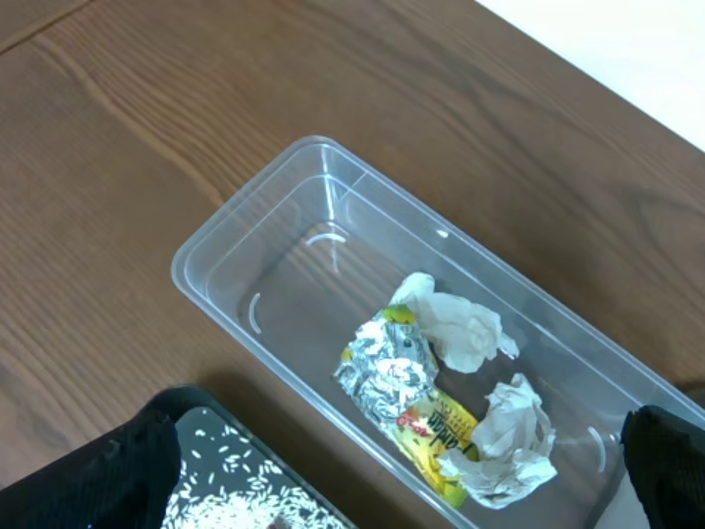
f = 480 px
The straight-line distance between the gripper tips and the crinkled foil wrapper is 8.8 inches.
The paper wad at x=514, y=435 lies ahead of the gripper tips, along the gripper axis, by 6.5 inches.
For a straight-on approach to the paper wad at x=514, y=435, shift the end effector 3.1 inches to the right and 6.7 inches down.
